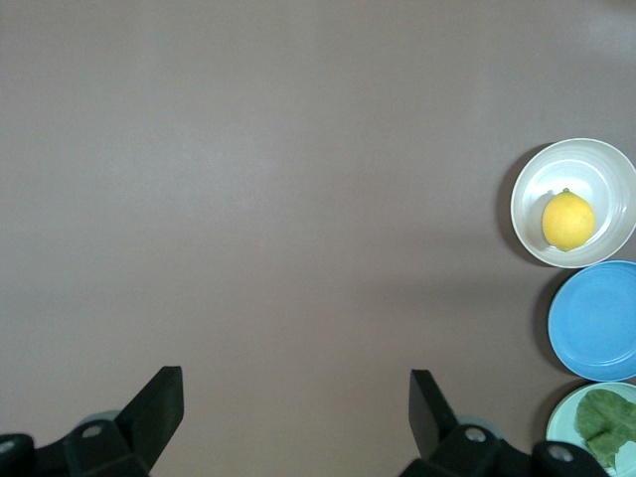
What does the lemon measure across? Answer in cm. No need to be exact. Leave out the unit. 8
What's the distance to the lettuce from the camera position? Answer in cm. No need to be exact. Leave out the unit. 62
For this image, determine the depth of the lemon. Answer in cm. No need to be exact. Leave out the unit. 55
